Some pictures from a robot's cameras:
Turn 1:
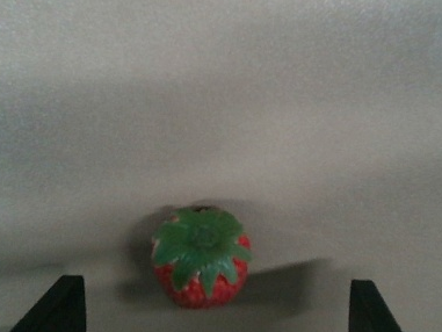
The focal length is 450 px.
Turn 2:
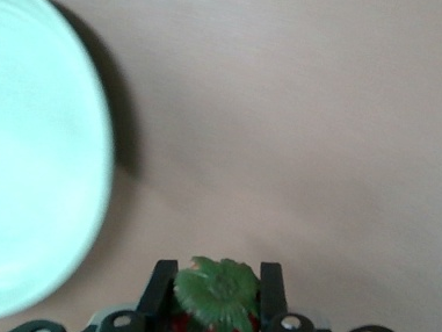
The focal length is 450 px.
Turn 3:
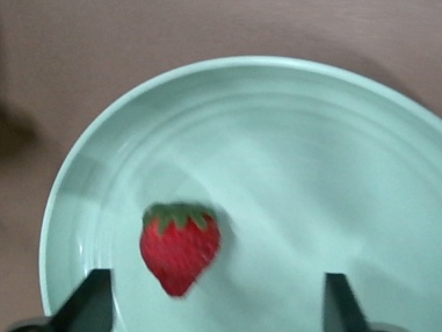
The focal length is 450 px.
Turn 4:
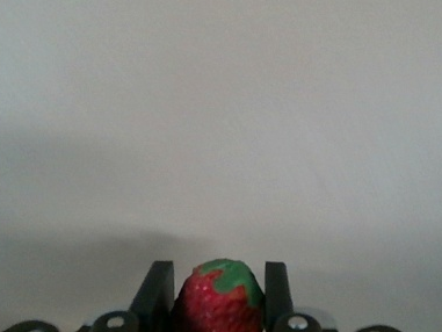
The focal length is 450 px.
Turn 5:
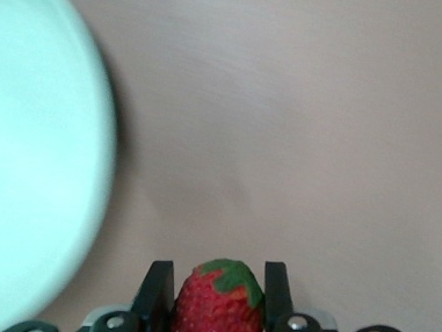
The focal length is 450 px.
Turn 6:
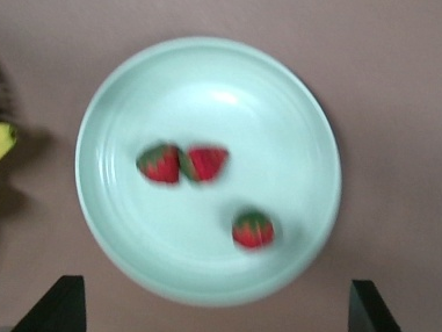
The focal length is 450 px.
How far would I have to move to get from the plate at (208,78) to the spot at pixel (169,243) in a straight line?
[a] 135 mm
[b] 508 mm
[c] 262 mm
[a] 135 mm
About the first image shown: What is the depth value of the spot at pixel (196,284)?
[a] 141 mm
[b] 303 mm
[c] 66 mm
[a] 141 mm
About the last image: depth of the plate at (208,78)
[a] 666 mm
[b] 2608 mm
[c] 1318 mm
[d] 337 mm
[d] 337 mm
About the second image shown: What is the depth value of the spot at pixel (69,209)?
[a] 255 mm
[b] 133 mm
[a] 255 mm
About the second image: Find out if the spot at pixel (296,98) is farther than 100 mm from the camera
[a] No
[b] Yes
[b] Yes
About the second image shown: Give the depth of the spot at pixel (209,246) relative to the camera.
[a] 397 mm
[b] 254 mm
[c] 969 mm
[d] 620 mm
[b] 254 mm
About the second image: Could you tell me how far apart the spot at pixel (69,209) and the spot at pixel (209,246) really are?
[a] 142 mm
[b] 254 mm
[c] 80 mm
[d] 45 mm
[c] 80 mm
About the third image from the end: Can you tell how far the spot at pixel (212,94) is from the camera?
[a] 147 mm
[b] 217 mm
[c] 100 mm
[b] 217 mm
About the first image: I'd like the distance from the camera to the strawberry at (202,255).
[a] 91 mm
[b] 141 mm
[b] 141 mm
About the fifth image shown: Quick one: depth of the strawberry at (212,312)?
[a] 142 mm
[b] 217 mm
[a] 142 mm
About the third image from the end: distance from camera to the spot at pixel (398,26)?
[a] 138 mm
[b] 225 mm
[b] 225 mm
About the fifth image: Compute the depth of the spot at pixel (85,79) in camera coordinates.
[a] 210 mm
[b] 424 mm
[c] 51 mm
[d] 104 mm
[a] 210 mm
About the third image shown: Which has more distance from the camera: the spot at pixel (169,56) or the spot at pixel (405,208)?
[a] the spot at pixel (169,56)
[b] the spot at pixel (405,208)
[a] the spot at pixel (169,56)
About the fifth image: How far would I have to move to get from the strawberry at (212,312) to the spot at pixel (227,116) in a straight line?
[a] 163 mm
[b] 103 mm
[b] 103 mm
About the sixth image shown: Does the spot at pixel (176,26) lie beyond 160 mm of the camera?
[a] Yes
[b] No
[a] Yes
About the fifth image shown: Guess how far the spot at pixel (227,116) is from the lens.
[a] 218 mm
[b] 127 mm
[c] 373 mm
[a] 218 mm
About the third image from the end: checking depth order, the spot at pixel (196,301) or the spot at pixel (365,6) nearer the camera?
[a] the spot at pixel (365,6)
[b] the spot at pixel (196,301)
[b] the spot at pixel (196,301)
